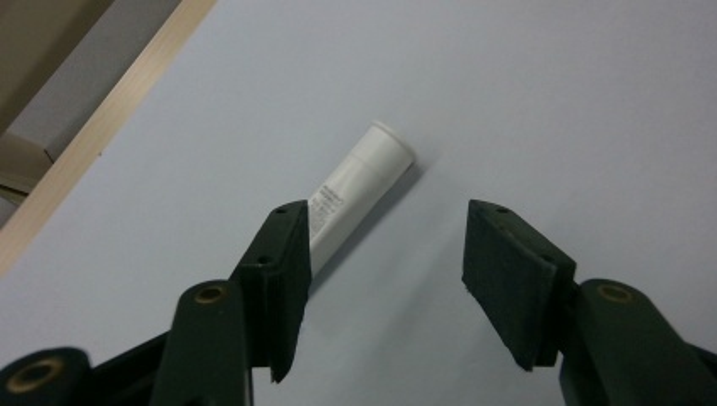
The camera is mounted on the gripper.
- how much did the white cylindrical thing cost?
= i can't tell its price from a photo.
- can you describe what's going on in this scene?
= a dark two-fingered gripper is open above a plain pale surface. a white cylinder with small printed text lies there, partly hidden behind the left finger. a light wooden edge runs across the upper left corner.
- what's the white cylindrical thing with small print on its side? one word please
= tube
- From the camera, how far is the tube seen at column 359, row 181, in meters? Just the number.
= 0.155
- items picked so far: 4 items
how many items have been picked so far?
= 4 items
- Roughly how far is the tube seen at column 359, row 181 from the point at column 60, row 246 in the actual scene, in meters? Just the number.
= 0.238
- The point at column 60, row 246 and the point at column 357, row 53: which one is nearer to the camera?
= point at column 357, row 53
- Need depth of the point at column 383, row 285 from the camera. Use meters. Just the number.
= 0.157
